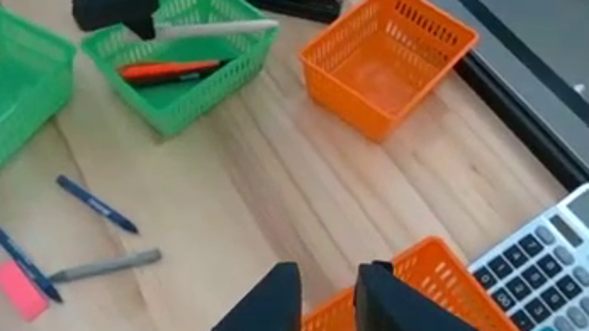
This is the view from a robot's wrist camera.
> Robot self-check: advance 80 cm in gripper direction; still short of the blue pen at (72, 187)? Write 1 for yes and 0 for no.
0
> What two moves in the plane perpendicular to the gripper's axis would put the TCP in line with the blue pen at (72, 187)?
You'd move 19.2 cm left and 10.8 cm down.
